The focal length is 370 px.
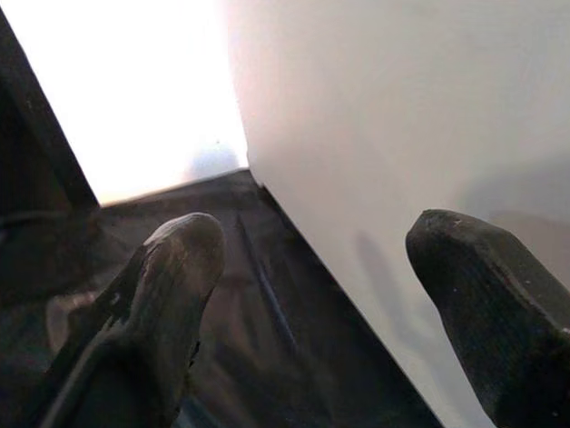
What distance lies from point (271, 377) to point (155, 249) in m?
0.267

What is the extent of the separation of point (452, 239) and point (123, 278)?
0.066 meters

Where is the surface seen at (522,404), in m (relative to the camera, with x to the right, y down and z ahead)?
(0.041, 0.033, 0.064)

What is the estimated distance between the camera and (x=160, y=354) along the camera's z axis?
0.215 feet

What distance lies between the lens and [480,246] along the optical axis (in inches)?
2.79

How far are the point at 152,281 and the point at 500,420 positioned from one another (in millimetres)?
69

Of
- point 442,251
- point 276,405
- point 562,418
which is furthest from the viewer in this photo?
point 276,405

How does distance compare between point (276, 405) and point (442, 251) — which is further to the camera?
point (276, 405)

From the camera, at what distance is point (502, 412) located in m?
0.067

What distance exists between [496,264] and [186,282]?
0.058 meters

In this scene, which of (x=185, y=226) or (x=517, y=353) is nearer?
(x=517, y=353)

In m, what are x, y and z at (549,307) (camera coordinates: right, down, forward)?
(0.043, 0.015, 0.059)

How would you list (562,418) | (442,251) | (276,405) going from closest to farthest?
(562,418)
(442,251)
(276,405)

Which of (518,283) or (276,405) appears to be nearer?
(518,283)

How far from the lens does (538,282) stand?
0.205 ft

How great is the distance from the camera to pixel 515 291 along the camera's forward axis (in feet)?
0.200

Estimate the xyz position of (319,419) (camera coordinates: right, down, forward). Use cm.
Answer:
(2.6, 15.2, 27.4)

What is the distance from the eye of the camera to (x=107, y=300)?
6.5 cm

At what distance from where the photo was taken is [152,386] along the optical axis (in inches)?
2.52

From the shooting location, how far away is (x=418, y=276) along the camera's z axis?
0.096 m

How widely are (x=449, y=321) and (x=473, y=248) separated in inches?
0.78

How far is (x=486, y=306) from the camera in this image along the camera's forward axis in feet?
0.223
